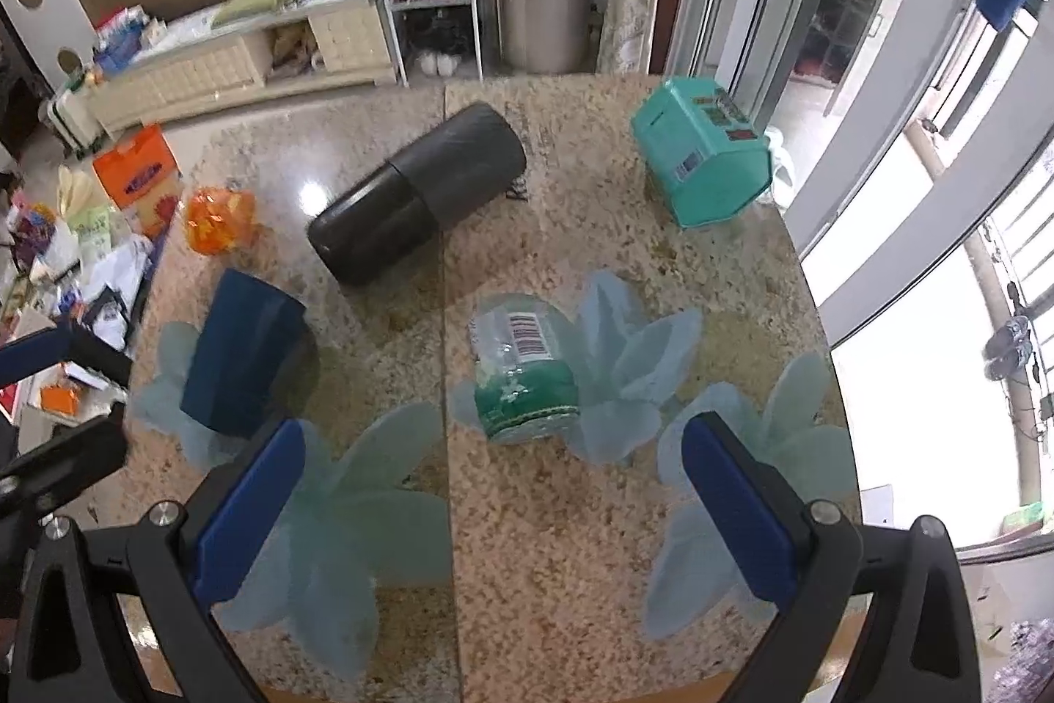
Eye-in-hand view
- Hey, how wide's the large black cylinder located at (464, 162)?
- 6.9 centimetres
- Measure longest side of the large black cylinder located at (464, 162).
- 17.6 centimetres
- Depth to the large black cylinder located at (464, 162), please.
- 33.5 centimetres
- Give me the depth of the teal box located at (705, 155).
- 29.7 centimetres
